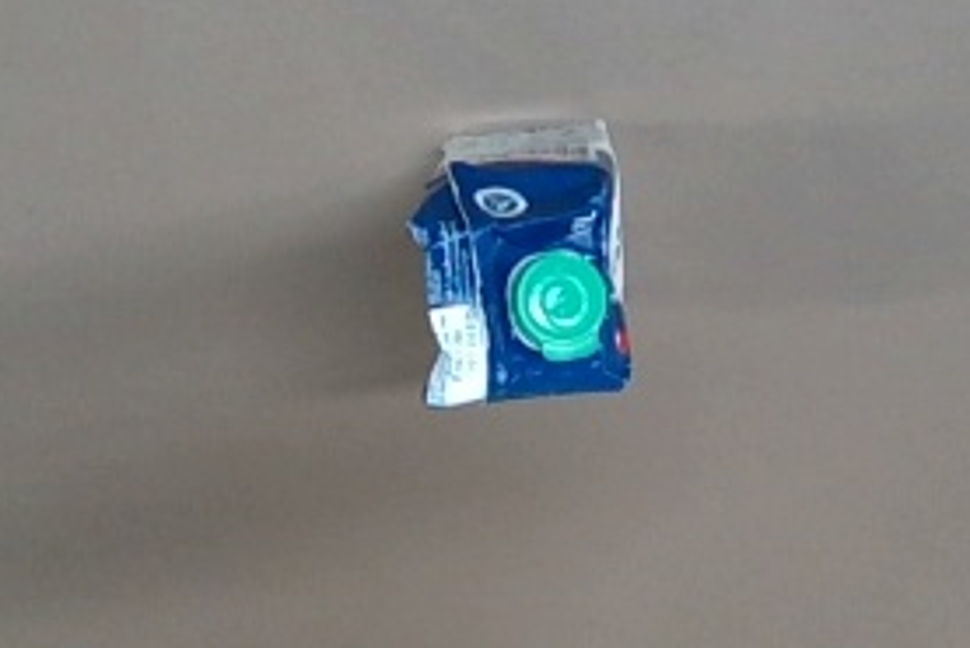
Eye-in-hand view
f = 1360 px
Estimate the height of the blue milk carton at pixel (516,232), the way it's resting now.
0.208m
